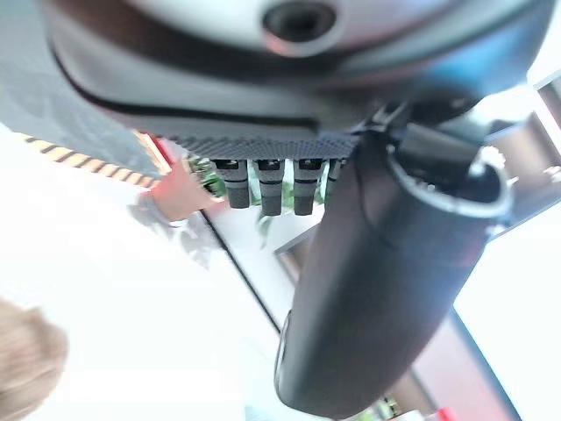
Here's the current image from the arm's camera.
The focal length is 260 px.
The spot at (323, 135): how much farther than the spot at (480, 74)?
Answer: 20 millimetres
Camera-to-spot at (342, 372) range?
Answer: 73 millimetres
Checking: how far is the spot at (359, 96) from my camera right now?
Answer: 49 millimetres
Could you tell me how far apart the spot at (359, 96) and the spot at (342, 372) really are?
Answer: 68 millimetres
What's the distance to the spot at (312, 280) from the camera position?
Answer: 70 millimetres
